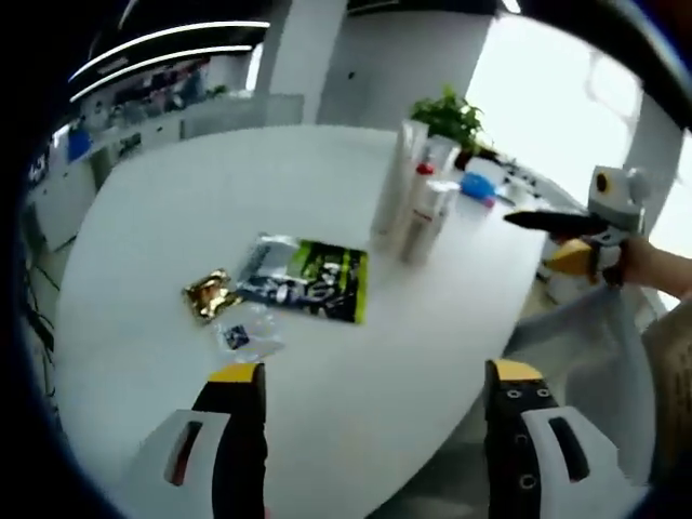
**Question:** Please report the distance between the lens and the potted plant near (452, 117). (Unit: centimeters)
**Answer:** 80.4 cm

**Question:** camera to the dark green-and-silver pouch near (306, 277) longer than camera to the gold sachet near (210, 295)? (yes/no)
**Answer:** Yes

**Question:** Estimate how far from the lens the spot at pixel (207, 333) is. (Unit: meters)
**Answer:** 0.182 m

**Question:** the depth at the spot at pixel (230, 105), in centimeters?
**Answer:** 98.2 cm

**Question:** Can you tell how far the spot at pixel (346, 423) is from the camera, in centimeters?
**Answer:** 16.1 cm

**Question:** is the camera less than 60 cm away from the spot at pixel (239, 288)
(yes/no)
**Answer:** Yes

